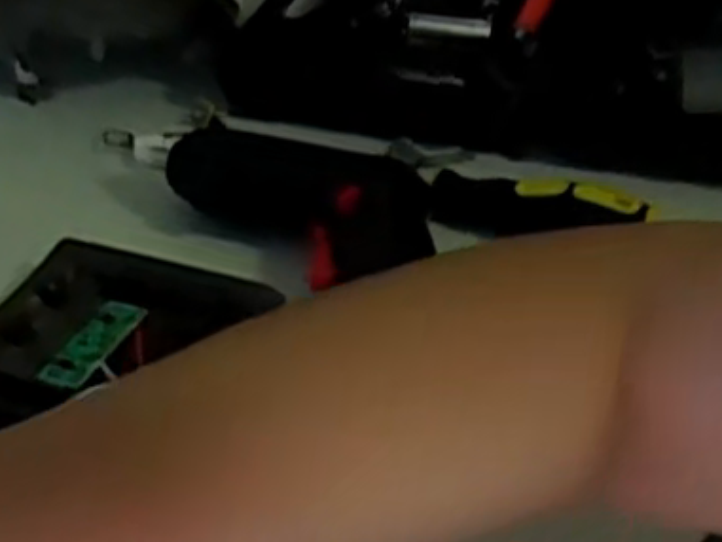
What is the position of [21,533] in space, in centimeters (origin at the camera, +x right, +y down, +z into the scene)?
(-6.6, 5.1, 23.2)

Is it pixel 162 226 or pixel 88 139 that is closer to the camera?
pixel 162 226

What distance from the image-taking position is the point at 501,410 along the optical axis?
0.966 feet

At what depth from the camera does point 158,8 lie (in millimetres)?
627

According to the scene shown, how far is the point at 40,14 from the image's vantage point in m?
0.60

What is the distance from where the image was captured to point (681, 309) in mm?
308

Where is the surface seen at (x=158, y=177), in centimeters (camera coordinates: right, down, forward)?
(-9.2, -4.2, 54.4)

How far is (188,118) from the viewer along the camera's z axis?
0.60 meters

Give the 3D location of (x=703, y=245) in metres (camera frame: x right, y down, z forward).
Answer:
(0.095, -0.007, 0.324)

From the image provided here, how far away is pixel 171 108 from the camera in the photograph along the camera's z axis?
0.61 meters

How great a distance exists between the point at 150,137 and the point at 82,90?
70 mm

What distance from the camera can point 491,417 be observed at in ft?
0.96

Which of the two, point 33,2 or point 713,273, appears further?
point 33,2

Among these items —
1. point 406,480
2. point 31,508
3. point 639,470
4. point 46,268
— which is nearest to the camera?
point 31,508

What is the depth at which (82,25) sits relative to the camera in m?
0.60

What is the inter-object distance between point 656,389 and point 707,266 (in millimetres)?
37

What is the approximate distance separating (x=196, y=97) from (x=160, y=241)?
0.10 meters

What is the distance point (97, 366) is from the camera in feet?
1.47

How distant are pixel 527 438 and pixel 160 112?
0.36m

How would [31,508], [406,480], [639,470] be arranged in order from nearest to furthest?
[31,508] < [406,480] < [639,470]

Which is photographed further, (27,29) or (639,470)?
(27,29)

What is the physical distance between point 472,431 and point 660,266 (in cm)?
7.4

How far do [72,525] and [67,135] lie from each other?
39.9 cm
